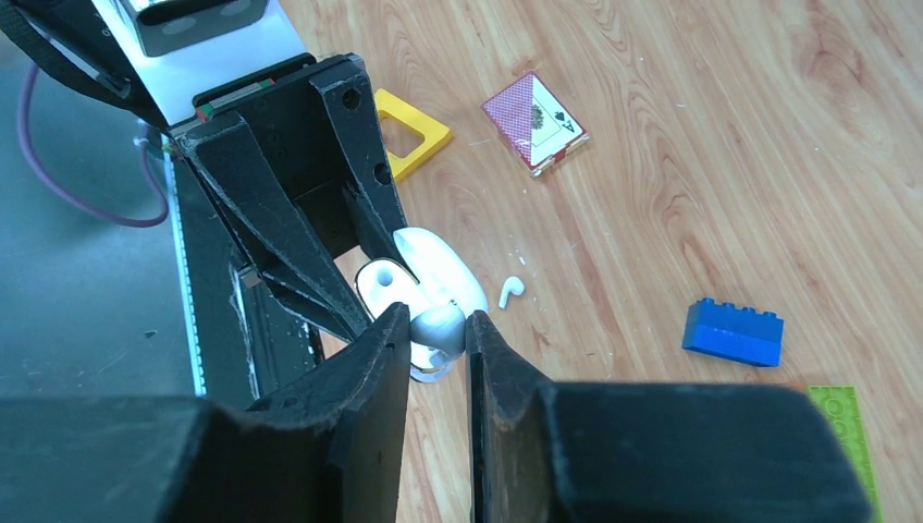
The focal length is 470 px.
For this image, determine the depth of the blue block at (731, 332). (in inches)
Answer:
Roughly 14.7 inches.
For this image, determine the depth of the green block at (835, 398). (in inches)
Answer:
Roughly 13.9 inches.
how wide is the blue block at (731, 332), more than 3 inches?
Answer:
No.
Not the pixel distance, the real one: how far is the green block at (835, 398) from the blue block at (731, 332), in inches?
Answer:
Approximately 3.3 inches.
